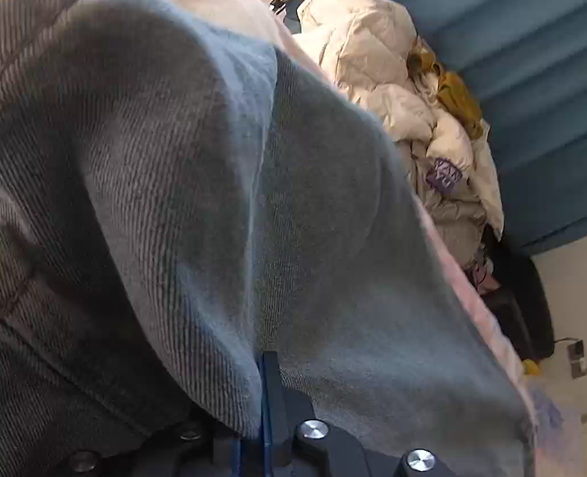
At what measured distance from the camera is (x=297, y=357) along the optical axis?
0.141m

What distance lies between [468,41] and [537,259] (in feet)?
4.128

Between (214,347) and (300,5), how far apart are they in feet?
3.068

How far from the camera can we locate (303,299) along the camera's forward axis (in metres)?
0.144

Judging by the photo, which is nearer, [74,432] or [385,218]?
[74,432]

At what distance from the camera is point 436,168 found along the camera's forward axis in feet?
2.658

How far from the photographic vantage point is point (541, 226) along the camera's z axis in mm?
1514

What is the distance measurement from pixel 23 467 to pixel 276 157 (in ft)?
0.420

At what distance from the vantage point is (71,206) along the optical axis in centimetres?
6.9

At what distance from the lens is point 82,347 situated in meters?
0.076

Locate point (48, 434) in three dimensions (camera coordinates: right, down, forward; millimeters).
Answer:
(-64, 51, 64)

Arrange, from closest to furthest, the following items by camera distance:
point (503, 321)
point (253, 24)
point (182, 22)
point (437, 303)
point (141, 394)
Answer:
point (182, 22), point (141, 394), point (253, 24), point (437, 303), point (503, 321)

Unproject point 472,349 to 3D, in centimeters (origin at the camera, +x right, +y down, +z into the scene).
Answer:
(19.1, 10.9, 31.7)

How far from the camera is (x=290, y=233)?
5.19 inches

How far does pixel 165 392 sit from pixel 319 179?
10.0 centimetres

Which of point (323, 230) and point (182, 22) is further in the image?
point (323, 230)

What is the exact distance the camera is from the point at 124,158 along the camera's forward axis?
65 millimetres

